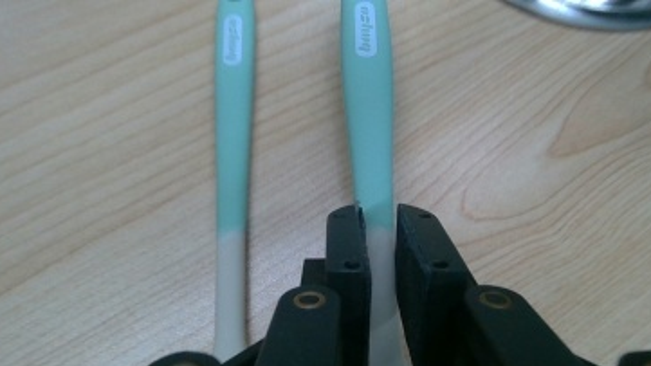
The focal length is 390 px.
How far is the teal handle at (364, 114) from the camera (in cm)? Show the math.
Real span: about 1.3 cm
Edges: (347, 114), (392, 114)
Span in pixels = 392 - 347 = 45 px
Depth = focal length * real span / span in pixels = 390 * 1.3 / 45 = 11.3 cm
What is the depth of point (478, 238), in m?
0.131
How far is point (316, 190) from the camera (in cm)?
13.4
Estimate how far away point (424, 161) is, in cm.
14.0
